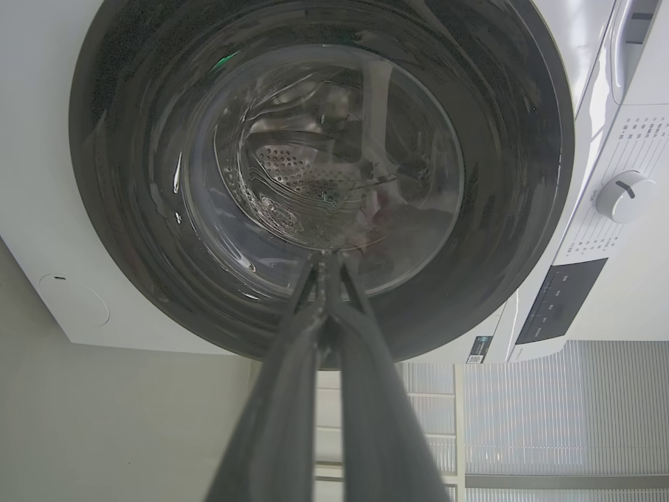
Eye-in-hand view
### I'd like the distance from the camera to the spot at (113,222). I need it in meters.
0.389 meters

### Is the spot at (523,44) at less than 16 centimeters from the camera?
no

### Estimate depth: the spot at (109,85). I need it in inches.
12.1 inches

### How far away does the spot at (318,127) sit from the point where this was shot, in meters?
0.400 meters

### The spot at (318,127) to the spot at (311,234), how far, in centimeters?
15.1 centimeters

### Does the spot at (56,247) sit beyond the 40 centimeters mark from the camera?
yes

